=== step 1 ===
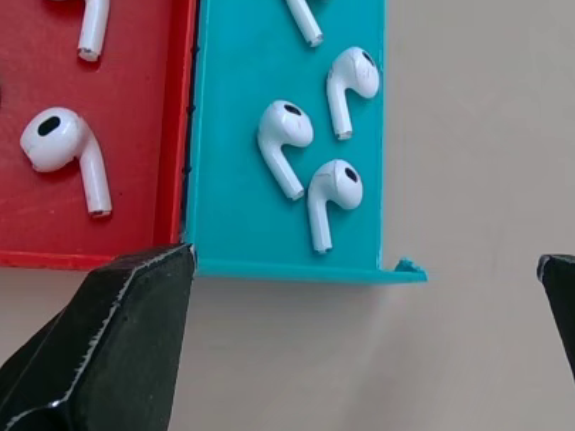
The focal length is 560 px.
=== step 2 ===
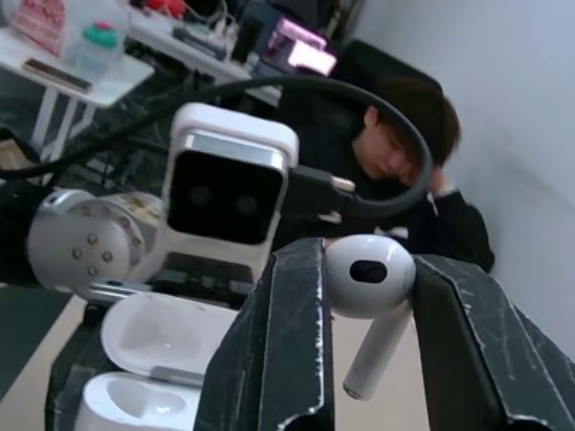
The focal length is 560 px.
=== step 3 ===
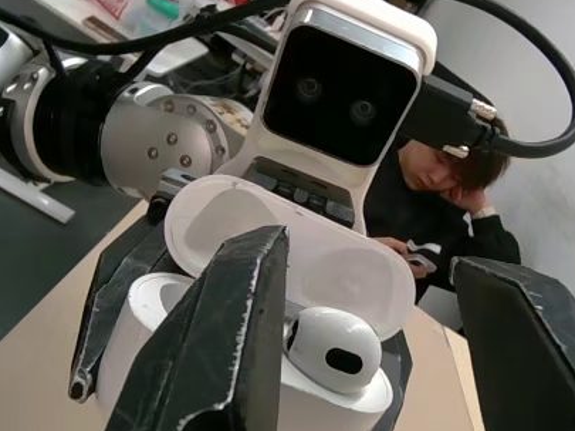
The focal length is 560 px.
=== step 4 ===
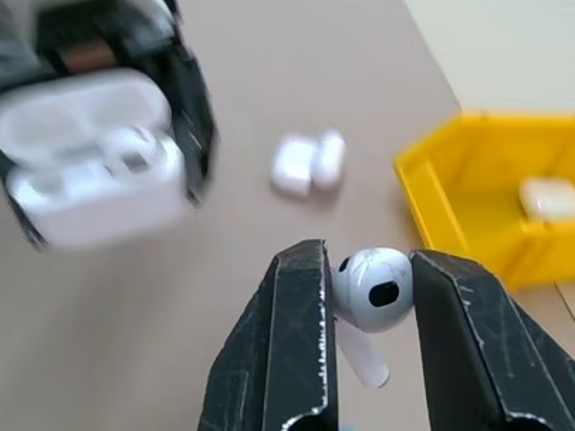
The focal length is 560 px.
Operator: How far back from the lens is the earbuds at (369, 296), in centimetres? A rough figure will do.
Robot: ~9 cm
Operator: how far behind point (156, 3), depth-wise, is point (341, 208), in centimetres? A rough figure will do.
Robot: ~21 cm
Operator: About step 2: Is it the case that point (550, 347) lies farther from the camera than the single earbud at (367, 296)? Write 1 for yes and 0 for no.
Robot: 0
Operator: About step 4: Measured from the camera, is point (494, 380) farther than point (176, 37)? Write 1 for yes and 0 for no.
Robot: 0
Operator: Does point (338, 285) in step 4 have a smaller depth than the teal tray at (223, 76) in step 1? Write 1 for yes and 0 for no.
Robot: 1
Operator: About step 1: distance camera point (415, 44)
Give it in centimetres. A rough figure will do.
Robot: ~21 cm
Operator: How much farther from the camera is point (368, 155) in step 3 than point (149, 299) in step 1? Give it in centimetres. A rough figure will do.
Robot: 9 cm
